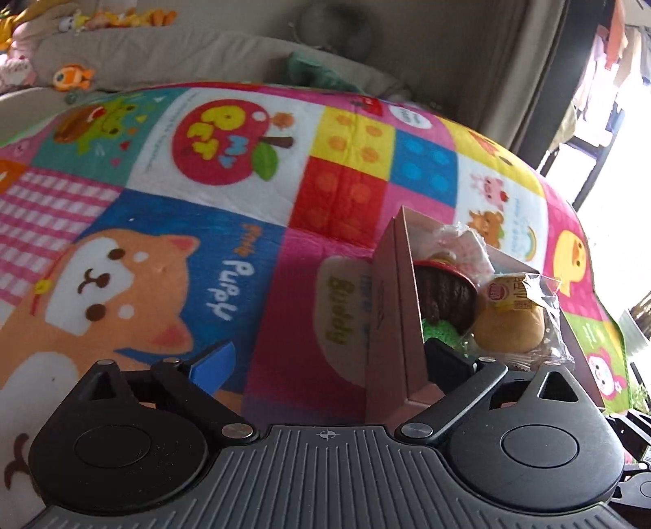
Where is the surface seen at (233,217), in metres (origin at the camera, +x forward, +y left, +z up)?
(0.299, 0.096, 0.052)

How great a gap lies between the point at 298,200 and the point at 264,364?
200 millimetres

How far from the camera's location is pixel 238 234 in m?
0.280

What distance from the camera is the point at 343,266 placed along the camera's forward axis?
299 mm

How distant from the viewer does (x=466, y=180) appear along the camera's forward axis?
38.5cm

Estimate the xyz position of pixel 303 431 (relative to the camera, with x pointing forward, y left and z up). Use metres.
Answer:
(0.061, 0.005, -0.037)

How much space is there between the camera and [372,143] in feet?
1.186

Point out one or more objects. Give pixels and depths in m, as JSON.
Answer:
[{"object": "bun", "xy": [509, 326], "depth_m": 0.194}, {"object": "grey sofa", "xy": [163, 53], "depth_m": 0.796}]

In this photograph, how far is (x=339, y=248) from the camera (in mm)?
322

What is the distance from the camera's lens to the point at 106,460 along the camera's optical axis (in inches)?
1.61

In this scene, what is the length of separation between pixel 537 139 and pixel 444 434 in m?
1.150

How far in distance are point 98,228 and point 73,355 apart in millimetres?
150

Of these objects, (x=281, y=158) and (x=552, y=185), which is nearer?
(x=281, y=158)

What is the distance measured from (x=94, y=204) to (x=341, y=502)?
0.358 meters

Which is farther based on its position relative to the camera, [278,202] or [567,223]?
[567,223]

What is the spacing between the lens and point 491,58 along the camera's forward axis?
2.094ft

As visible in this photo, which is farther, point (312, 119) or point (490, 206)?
point (490, 206)

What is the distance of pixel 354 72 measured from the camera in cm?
85.4
